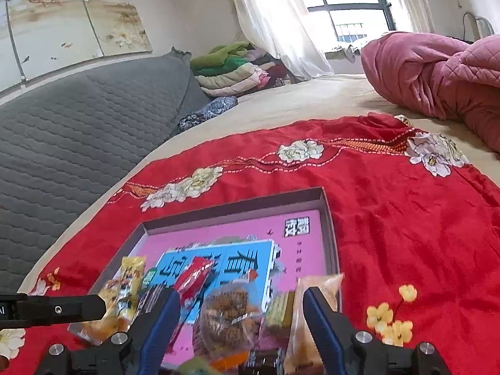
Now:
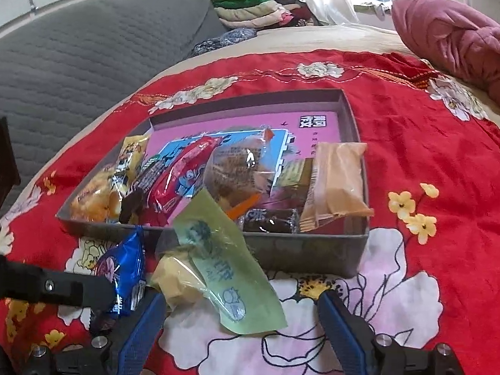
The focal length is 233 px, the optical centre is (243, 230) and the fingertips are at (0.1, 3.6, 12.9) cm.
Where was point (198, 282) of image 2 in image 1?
out of view
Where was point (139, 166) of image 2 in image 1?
[140, 288]
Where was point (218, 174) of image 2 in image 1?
[212, 325]
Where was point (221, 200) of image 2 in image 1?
[216, 350]
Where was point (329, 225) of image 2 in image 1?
[308, 369]
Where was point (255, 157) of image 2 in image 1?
[243, 302]
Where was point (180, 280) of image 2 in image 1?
out of view
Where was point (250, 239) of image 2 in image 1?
out of view
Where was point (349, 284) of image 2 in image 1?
out of view
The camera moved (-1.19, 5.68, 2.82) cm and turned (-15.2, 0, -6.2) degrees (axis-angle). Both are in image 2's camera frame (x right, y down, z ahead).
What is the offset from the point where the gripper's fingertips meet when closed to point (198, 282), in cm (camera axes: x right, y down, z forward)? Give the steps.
In image 1: out of view, so can't triangulate
Depth by eye ~ 12.6 cm
Right of the camera = (x - centre x) * depth / focal length = (198 - 243) * 12.6 / 233 = -2.4 cm
Down from the camera = (y - centre y) * depth / focal length = (282 - 230) * 12.6 / 233 = 2.8 cm
Offset = (right, down, depth) - fingertips = (-2.4, 2.8, 12.6) - (0.1, 3.6, 12.9) = (-2.5, -0.8, -0.3) cm
Between the fingers? maybe
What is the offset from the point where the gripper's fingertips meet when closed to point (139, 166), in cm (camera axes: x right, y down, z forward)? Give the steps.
In image 1: (140, 288)
Lens distortion: too large to triangulate
Depth by eye ~ 22.4 cm
Right of the camera ~ -11.0 cm
Down from the camera ~ -6.9 cm
Offset = (right, down, depth) - fingertips = (-11.0, -6.9, 22.4) - (0.1, 3.6, 12.9) = (-11.1, -10.5, 9.5) cm
Between the fingers? no
